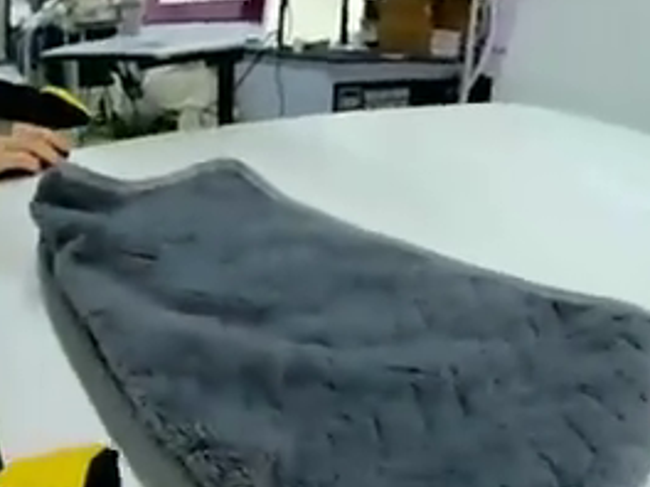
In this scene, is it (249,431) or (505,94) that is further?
(505,94)

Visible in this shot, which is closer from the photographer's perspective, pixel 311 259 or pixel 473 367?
pixel 473 367

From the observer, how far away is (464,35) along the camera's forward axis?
2.952m

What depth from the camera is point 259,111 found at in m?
2.746

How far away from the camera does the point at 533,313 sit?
0.205 metres

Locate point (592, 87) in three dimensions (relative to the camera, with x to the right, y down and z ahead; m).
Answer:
(1.406, -0.838, 2.425)

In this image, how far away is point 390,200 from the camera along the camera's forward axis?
0.475m

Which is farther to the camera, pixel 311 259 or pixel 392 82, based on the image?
pixel 392 82

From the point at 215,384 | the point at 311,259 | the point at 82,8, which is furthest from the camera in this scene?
the point at 82,8

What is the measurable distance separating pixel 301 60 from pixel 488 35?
1.044m

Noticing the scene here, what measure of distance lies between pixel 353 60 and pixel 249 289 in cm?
237.9

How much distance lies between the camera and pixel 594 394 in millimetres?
149

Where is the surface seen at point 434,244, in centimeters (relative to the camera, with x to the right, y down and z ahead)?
(8.2, 0.1, 38.3)

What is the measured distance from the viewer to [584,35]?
236.3 centimetres

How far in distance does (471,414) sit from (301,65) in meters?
2.471

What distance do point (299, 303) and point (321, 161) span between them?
39.4cm

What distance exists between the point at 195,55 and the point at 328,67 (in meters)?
1.624

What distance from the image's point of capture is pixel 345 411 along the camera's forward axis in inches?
6.01

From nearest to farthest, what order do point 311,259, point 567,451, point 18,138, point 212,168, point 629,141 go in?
point 567,451
point 311,259
point 212,168
point 18,138
point 629,141

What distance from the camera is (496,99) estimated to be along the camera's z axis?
2796mm

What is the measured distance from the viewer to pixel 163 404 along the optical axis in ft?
0.524

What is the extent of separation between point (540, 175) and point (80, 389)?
54.2cm

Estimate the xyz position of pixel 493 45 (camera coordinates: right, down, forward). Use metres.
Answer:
(0.911, -1.100, 2.624)
